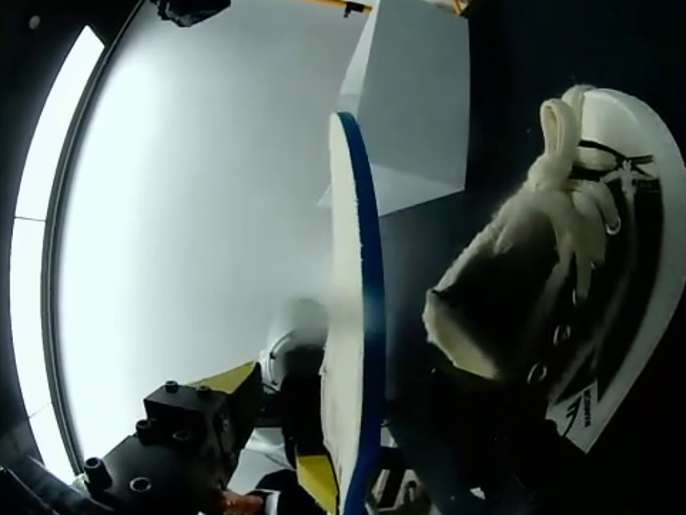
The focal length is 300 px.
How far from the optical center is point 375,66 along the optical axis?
30.3 cm

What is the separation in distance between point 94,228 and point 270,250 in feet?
3.712

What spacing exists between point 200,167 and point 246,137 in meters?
0.289

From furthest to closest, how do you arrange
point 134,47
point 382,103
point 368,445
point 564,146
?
point 134,47
point 382,103
point 564,146
point 368,445

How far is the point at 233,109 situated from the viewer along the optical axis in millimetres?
1425

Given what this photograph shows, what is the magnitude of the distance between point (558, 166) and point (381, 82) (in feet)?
0.869

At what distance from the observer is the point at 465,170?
32.8 centimetres

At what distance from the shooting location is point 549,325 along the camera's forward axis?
0.091 metres

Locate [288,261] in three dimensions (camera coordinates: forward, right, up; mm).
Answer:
(1499, -272, -21)

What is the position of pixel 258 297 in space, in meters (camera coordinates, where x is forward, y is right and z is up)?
(1.483, -0.427, -0.201)

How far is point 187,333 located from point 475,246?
1.627 m

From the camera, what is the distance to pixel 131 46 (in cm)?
131.1

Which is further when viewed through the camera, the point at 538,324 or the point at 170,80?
the point at 170,80

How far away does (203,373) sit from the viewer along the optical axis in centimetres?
144.2

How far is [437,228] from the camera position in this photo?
38.7 cm

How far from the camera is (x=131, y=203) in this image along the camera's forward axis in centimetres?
137.8

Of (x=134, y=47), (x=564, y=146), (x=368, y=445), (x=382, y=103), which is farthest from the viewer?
(x=134, y=47)

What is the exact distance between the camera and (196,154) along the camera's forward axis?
4.647ft

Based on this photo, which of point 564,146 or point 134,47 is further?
point 134,47

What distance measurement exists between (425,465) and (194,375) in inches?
60.25

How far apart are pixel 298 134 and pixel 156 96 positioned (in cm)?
95.7

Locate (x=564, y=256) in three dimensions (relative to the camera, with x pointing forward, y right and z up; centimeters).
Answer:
(9.3, 8.4, 0.1)
